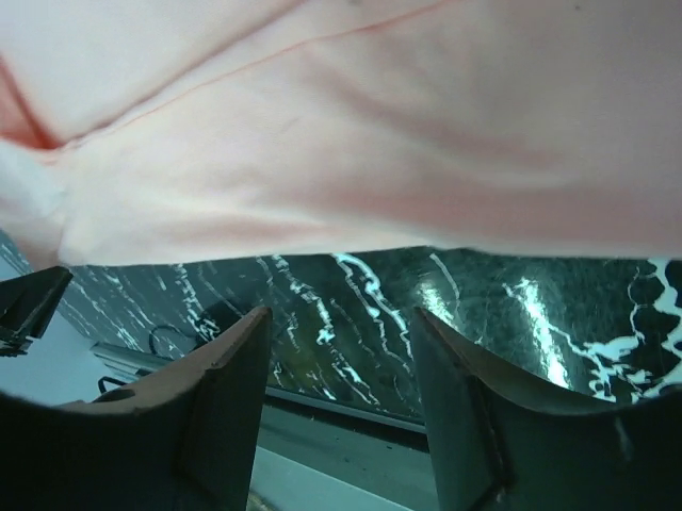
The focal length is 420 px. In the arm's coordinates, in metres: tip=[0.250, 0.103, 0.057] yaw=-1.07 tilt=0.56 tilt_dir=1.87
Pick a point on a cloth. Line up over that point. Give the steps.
Cloth: pixel (176, 130)
Where the gripper would land: (399, 238)
Error right in the image ≈ -0.126 m
Error up in the image ≈ 0.020 m
Image right, in the arm's axes = (cos(yaw), sin(yaw)) = (cos(-1.07), sin(-1.07)) = (0.480, -0.877)
Image up, in the arm's axes = (-sin(yaw), cos(yaw)) = (0.877, 0.480)
Move = error right × image right + error up × image up = -0.126 × (0.480, -0.877) + 0.020 × (0.877, 0.480) = (-0.043, 0.120) m
Target = tip + move = (0.250, 0.103) + (-0.043, 0.120) = (0.207, 0.223) m
Distance to move = √((-0.043)² + 0.120²) = 0.127 m
Lined up already (within 0.02 m)? 0.127 ≥ 0.02, so no
